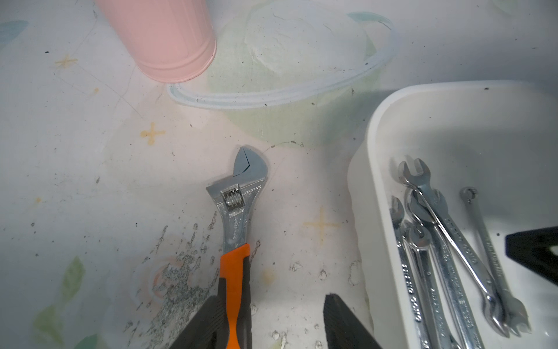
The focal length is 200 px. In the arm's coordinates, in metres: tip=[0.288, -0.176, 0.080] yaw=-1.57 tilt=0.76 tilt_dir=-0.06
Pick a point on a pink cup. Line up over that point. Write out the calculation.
Pink cup: pixel (163, 29)
Where the gripper would land: (267, 277)
Offset right in the picture ≈ -0.090 m
Offset up in the picture ≈ 0.189 m
Picture right, in the arm's axes = (cos(yaw), sin(yaw)) = (cos(-1.57), sin(-1.57)) = (0.001, -1.000)
Picture up, in the arm's axes = (-sin(yaw), cos(yaw)) = (1.000, 0.001)
Move = offset right × picture right + offset up × picture up = -0.090 × (0.001, -1.000) + 0.189 × (1.000, 0.001) = (0.189, 0.090) m
Target = tip + move = (0.288, -0.176) + (0.189, 0.090) = (0.477, -0.086) m
Distance to move = √(0.189² + 0.090²) = 0.209 m
Lined up before moving (within 0.02 m)? 0.209 ≥ 0.02, so no
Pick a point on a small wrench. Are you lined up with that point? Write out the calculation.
Small wrench: pixel (431, 199)
Where the gripper would land: (267, 277)
Offset right in the picture ≈ 0.153 m
Offset up in the picture ≈ 0.062 m
Picture right, in the arm's axes = (cos(yaw), sin(yaw)) = (cos(-1.57), sin(-1.57)) = (0.001, -1.000)
Picture up, in the arm's axes = (-sin(yaw), cos(yaw)) = (1.000, 0.001)
Move = offset right × picture right + offset up × picture up = 0.153 × (0.001, -1.000) + 0.062 × (1.000, 0.001) = (0.062, -0.153) m
Target = tip + move = (0.288, -0.176) + (0.062, -0.153) = (0.350, -0.329) m
Distance to move = √(0.062² + (-0.153)²) = 0.165 m
Lined up (within 0.02 m)? 0.165 ≥ 0.02, so no
